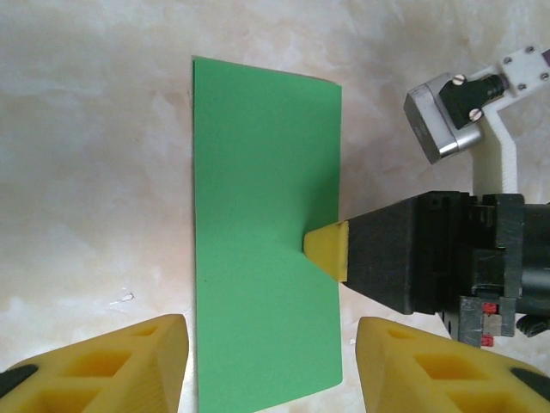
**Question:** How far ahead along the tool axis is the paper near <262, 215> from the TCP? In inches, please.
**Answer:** 4.3 inches

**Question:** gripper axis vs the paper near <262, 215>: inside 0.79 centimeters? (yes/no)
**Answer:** No

